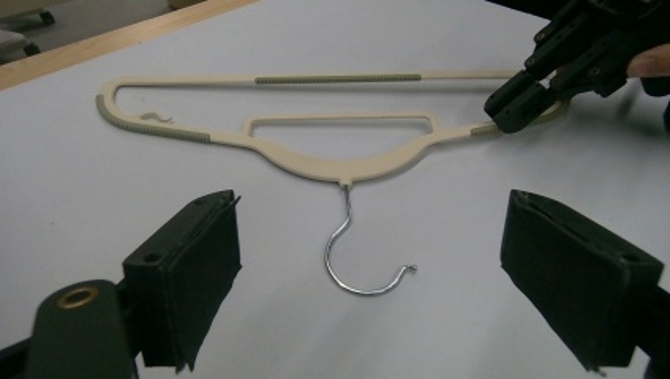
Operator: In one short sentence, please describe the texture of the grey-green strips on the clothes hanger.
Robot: The grey-green strips have a finely ridged texture.
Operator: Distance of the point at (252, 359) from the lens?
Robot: Around 0.165 m.
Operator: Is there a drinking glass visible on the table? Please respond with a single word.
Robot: No
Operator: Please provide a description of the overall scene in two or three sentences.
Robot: A cream-coloured clothes hanger with grey-green strips and a metal hook lies on a white surface. Two dark gripper fingers extend into view from the lower left and lower right, and another black mechanical device is positioned over the hanger at the upper right. A wooden-coloured edge of the surface and part of the floor are visible at the upper left.
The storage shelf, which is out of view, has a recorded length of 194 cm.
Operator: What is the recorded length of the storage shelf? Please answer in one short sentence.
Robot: The recorded length of the storage shelf is 194 cm.
